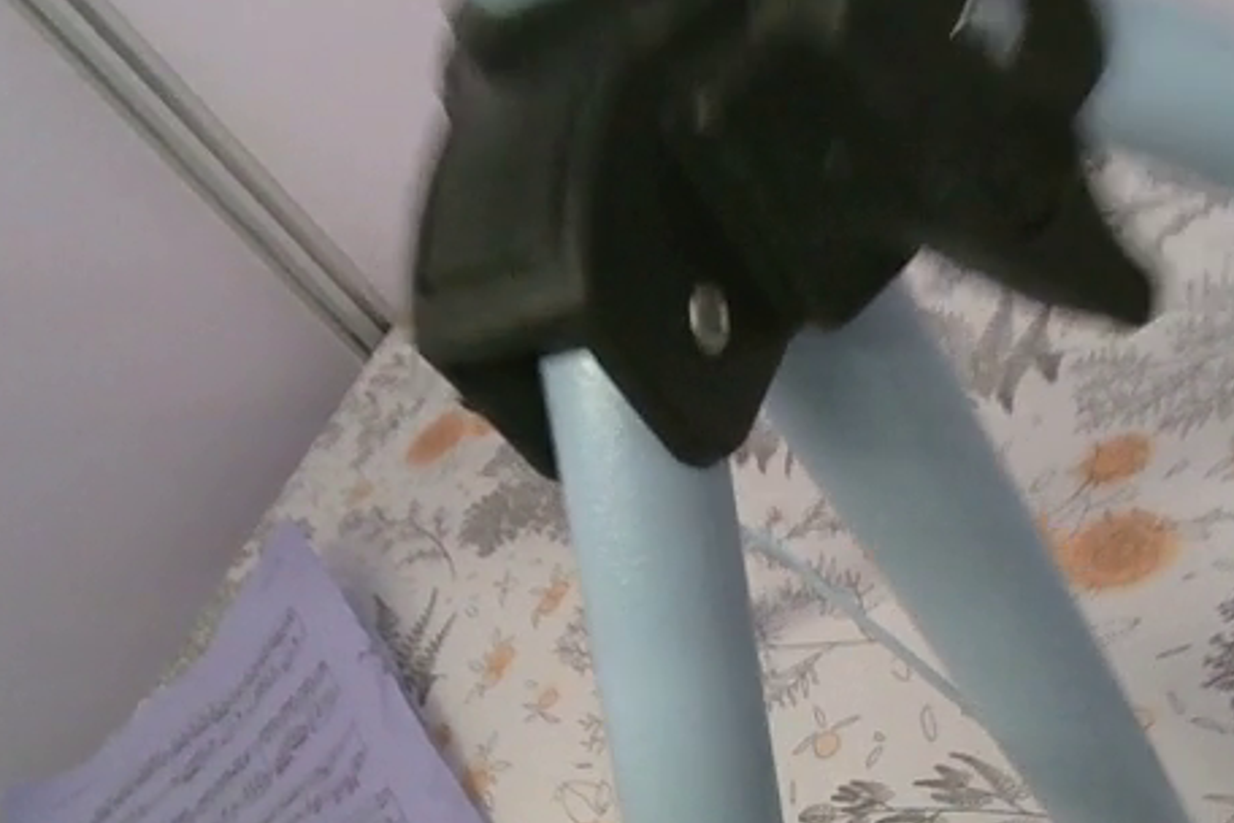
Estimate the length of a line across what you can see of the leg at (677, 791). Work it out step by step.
Physical size: about 1.2 cm
Edge pixels: (620, 801), (775, 774)
Size in the image = sqrt((775 - 620)^2 + (801 - 774)^2) = 157 px
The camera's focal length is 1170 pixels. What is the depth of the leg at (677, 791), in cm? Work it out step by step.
Distance from the camera = focal length * physical size / size in the image = 1170 * 1.2 / 157 = 8.9 cm
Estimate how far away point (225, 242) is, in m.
0.725
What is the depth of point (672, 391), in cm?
8.1
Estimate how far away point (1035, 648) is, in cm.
14.2
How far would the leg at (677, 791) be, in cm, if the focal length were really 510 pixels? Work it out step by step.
Distance from the camera = focal length * physical size / size in the image = 510 * 1.2 / 157 = 3.9 cm
